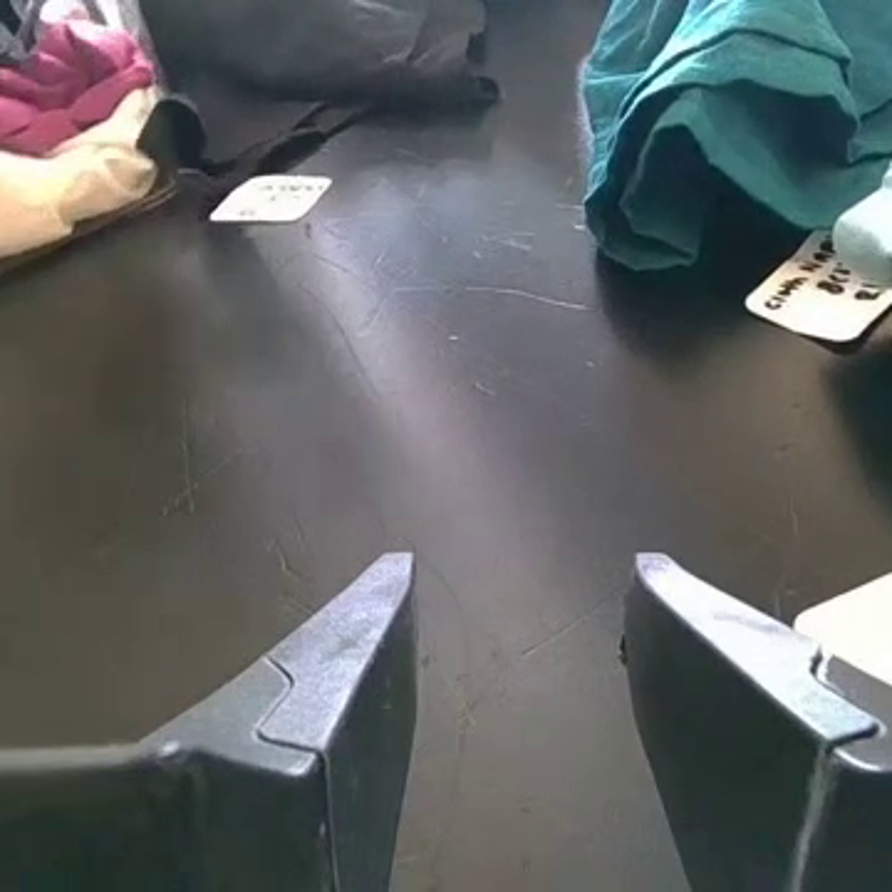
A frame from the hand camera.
[request] If someone looks at this photo as it is, which side, right or left, should they search for the white paper tag at (x=813, y=298)?
[reply] Right
[request] If someone said the camera shows the white paper tag at (x=813, y=298) on the gripper's right, would you agree or disagree?
[reply] Agree
